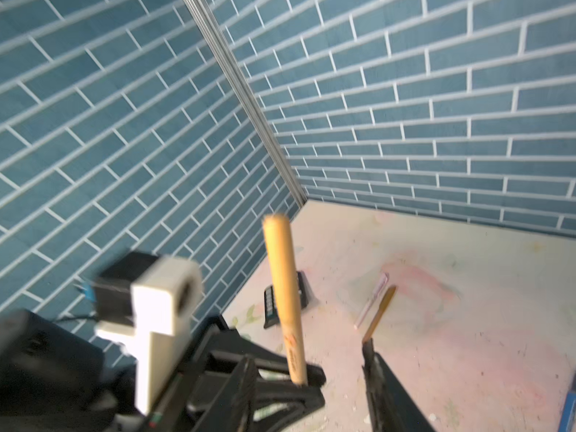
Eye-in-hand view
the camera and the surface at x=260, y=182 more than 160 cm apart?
No
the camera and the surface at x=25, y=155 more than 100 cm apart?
No
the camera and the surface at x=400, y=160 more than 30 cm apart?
Yes
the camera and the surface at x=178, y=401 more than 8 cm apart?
Yes
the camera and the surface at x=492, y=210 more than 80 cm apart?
No
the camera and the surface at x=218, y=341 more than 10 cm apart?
Yes
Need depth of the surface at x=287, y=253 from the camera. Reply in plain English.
I'd say 11.4 cm.
